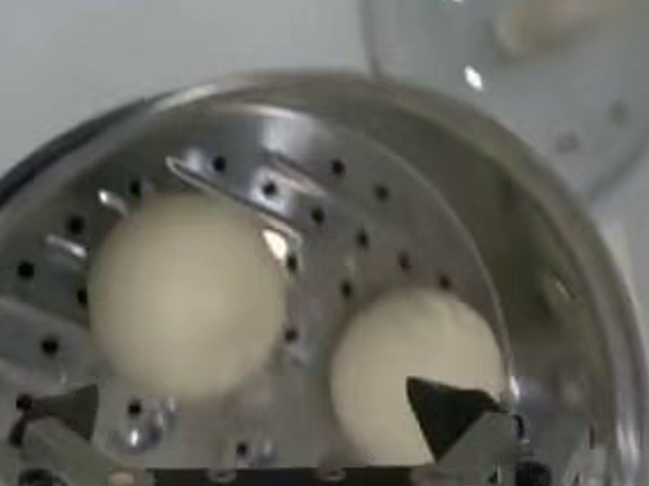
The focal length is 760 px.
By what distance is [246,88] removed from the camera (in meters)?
0.228

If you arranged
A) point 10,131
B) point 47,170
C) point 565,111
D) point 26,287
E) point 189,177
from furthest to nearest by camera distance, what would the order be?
1. point 565,111
2. point 10,131
3. point 189,177
4. point 26,287
5. point 47,170

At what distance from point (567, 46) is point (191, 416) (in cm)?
41.4

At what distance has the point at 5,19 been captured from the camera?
393mm

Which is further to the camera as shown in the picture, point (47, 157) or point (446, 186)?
point (446, 186)

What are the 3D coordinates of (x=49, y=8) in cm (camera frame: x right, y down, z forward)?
(-15.4, -13.2, 40.4)

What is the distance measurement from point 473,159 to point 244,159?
3.54 inches

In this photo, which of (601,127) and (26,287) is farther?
(601,127)

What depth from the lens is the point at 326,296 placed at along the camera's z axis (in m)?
0.332

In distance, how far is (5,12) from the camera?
393 millimetres

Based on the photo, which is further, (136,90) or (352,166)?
(136,90)

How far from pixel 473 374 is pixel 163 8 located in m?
0.272

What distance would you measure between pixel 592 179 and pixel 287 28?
0.884ft

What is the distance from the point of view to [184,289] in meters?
0.257

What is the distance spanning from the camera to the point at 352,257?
33.7cm

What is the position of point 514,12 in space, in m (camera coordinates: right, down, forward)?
(0.125, -0.155, 0.523)

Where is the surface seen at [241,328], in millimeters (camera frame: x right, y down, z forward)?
(-30, 30, 267)

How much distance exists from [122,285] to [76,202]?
0.042m

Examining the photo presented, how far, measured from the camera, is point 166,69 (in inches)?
17.29

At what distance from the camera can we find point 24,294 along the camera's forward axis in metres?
0.269

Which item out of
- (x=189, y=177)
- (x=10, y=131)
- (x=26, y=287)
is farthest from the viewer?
(x=10, y=131)

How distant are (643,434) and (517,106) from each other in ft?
0.949

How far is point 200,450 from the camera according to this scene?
0.309 m
